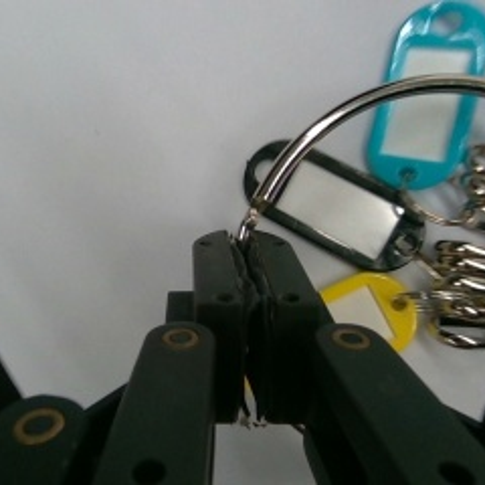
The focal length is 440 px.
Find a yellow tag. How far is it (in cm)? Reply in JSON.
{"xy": [368, 304], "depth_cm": 10.7}
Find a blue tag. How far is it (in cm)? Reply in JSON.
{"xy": [419, 128], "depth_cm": 10.9}
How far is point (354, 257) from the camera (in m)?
0.111
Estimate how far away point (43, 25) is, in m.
0.136
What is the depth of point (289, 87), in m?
0.120
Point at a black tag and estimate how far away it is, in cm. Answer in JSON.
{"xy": [340, 209], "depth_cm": 11.1}
